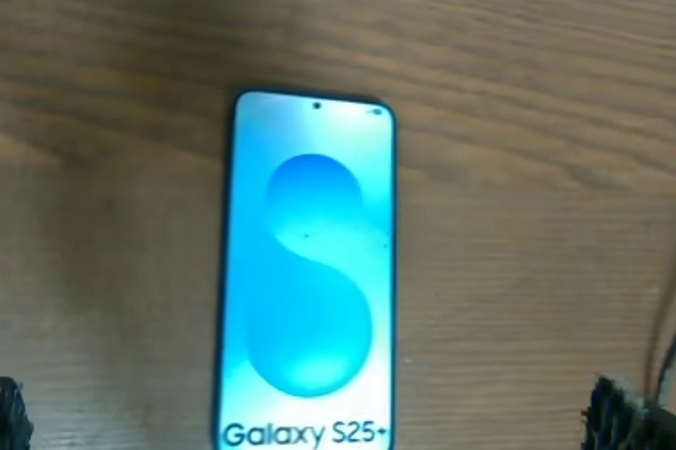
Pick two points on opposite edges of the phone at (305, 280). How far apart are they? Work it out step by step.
Real span ≈ 7.3 cm
Edge pixels: (224, 280), (393, 282)
Span in the image = √((393 − 224)² + (282 − 280)²) = 169 px
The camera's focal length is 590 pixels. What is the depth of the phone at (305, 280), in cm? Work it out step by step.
Distance = focal length × real span ÷ span in the image = 590 × 7.3 ÷ 169 = 25.5 cm
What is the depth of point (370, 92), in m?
0.275
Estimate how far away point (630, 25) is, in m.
0.325
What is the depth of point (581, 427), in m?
0.276
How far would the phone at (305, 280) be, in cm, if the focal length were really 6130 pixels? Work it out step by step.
Distance = focal length × real span ÷ span in the image = 6130 × 7.3 ÷ 169 = 264.8 cm
